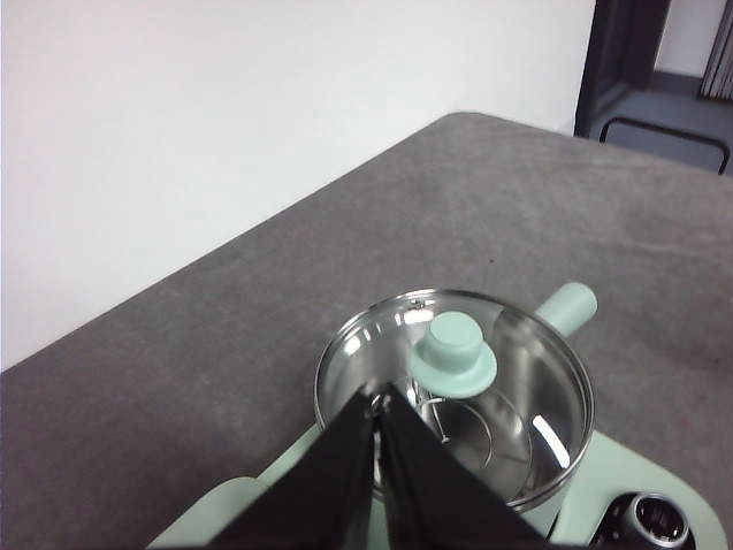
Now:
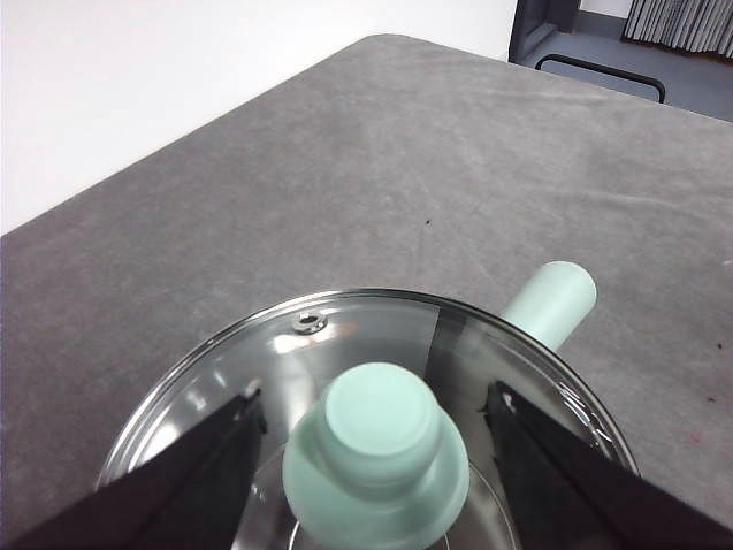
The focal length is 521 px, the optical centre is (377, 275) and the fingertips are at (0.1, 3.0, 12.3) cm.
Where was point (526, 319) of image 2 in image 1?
[546, 316]
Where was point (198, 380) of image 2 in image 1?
[367, 324]
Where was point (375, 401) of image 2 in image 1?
[453, 325]
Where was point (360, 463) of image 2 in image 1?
[445, 347]
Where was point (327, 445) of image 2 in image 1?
[430, 343]
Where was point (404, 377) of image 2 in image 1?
[467, 318]
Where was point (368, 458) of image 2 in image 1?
[449, 345]
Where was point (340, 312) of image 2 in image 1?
[432, 305]
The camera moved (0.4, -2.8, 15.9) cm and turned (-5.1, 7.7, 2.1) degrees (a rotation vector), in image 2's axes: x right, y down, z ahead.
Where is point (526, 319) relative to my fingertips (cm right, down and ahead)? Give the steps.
Same point in image 1: (546, 316)
Lens distortion: small
Corrected for the turn = (546, 316) rotated by (5.1, -7.7, -2.1) degrees = (472, 264)
Disparity in y = 264 − 319 = -55 px
Pixels from centre = 264 − 275 = -11 px
Depth = (focal length × move down − pixels from centre × move ahead) / disparity = (521 × (-2.8) − (-11) × 15.9) / (-55) = (-1458.8 − (-174.9)) / (-55) = -1283.9 / (-55) = 23.3 cm
Right of the camera = (x − centre x) × depth / focal length = (526 − 377) × 23.3 / 521 = 6.7 cm
Down from the camera = (y − centre y) × depth / focal length = (319 − 275) × 23.3 / 521 = 2.0 cm
Offset = (right, down, depth) − fingertips = (6.7, 2.0, 23.3) − (0.1, 3.0, 12.3) = (6.6, -1.0, 11.0) cm
If I closed now, would that point be between the fingertips? no
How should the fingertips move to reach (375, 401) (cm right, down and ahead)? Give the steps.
Same point in image 1: (453, 325)
Lens distortion: small
Corrected for the turn = (453, 325) rotated by (5.1, -7.7, -2.1) degrees = (383, 277)
Disparity in y = 277 − 401 = -124 px
Pixels from centre = 277 − 275 = 2 px
Depth = (focal length × move down − pixels from centre × move ahead) / disparity = (521 × (-2.8) − 2 × 15.9) / (-124) = (-1458.8 − 31.8) / (-124) = -1490.6 / (-124) = 12.0 cm
Right of the camera = (x − centre x) × depth / focal length = (375 − 377) × 12.0 / 521 = 0.0 cm
Down from the camera = (y − centre y) × depth / focal length = (401 − 275) × 12.0 / 521 = 2.9 cm
Offset = (right, down, depth) − fingertips = (0.0, 2.9, 12.0) − (0.1, 3.0, 12.3) = (-0.1, -0.1, -0.3) cm
If I closed now, would that point be between the fingertips? yes
